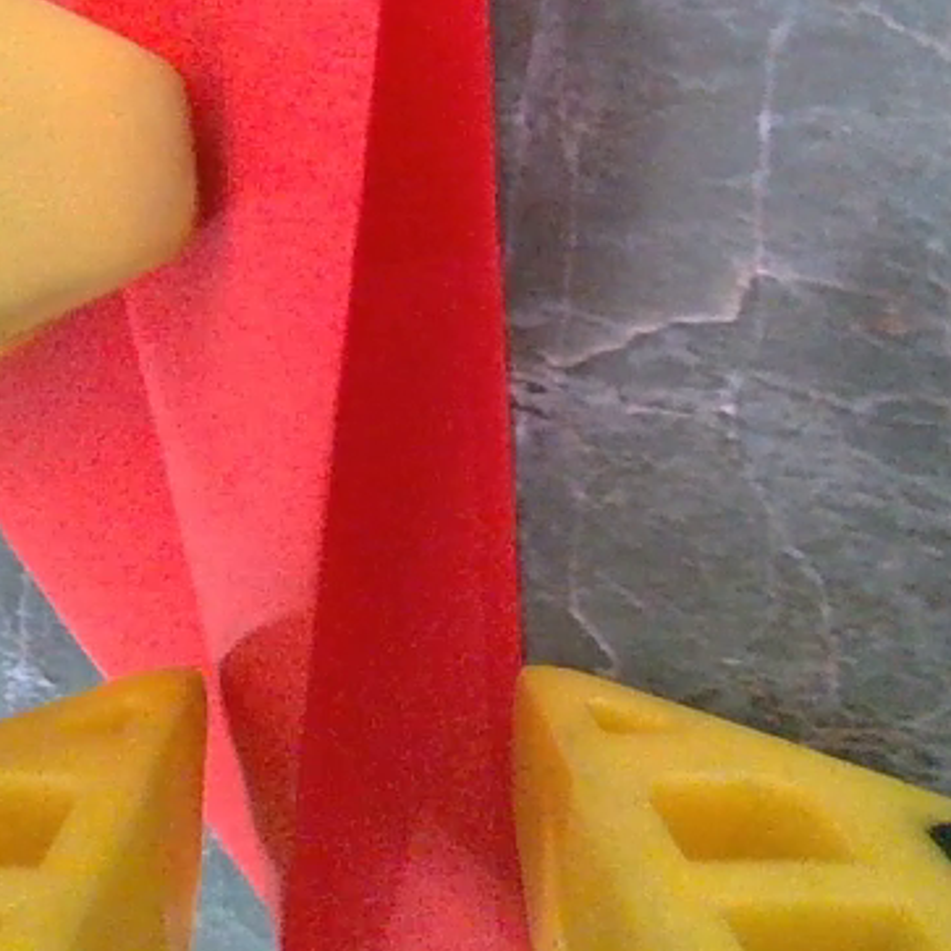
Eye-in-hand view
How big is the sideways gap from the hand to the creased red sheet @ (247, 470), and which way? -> left by 1.1 cm
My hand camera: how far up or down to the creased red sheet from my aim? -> up by 1.6 cm
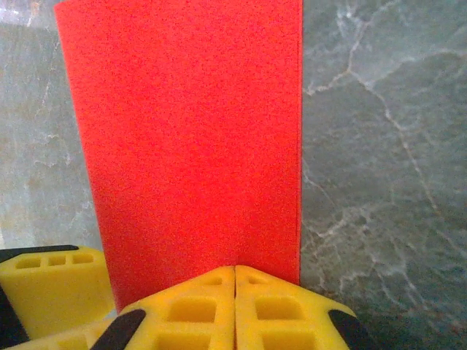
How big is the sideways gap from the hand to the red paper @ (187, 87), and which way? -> left by 1.7 cm
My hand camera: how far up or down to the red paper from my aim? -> up by 5.7 cm
